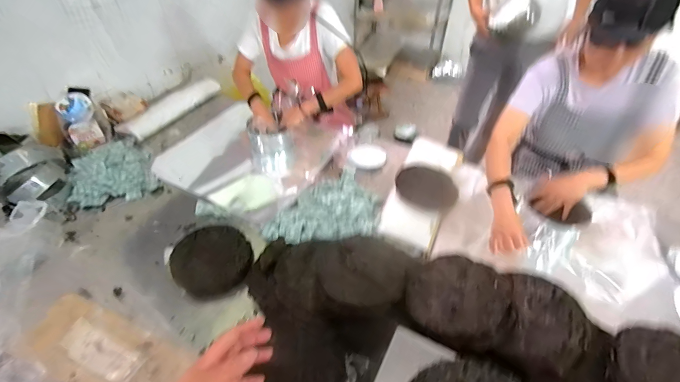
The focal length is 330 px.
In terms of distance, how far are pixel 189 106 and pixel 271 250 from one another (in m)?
1.015

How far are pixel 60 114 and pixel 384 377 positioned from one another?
151.6 cm

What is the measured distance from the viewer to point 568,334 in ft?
1.990

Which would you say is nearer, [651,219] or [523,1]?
[651,219]

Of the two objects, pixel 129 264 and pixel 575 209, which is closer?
pixel 129 264

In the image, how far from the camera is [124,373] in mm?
714

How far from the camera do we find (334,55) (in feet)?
4.169

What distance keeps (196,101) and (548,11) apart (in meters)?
1.643

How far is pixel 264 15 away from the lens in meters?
1.214

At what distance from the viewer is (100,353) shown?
28.66 inches

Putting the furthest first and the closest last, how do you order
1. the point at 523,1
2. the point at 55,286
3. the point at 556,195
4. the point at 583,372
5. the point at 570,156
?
the point at 523,1, the point at 570,156, the point at 556,195, the point at 55,286, the point at 583,372

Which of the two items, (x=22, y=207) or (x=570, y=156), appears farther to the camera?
(x=570, y=156)

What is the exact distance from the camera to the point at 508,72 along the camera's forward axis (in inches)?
65.77

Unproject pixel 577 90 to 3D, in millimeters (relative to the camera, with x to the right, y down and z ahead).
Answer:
(714, -303, 1005)

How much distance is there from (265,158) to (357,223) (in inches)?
19.57

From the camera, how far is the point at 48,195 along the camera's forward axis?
3.583 ft

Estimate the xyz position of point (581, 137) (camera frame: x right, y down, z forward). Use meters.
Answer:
(0.788, -0.175, 1.090)

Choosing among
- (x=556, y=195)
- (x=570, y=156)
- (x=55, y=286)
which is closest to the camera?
(x=55, y=286)

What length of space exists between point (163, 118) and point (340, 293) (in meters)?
1.251

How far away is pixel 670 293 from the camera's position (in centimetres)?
88.7

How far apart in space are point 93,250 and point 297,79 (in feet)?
2.965

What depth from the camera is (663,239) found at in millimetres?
1021

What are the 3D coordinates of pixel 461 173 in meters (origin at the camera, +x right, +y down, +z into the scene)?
(0.471, -0.067, 1.293)
